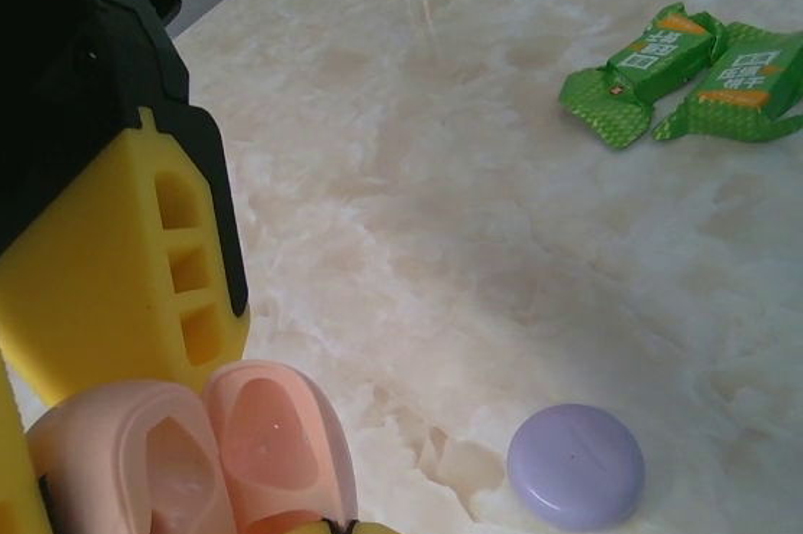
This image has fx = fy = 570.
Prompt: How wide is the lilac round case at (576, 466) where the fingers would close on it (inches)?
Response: 1.9 inches

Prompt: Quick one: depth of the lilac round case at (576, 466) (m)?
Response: 0.210 metres

